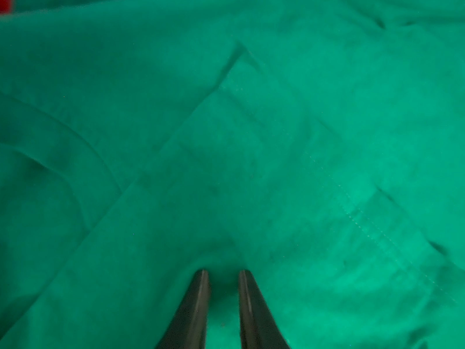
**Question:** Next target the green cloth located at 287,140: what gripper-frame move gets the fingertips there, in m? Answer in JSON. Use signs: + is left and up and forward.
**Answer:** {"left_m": -0.032, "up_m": 0.056, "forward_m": 0.034}

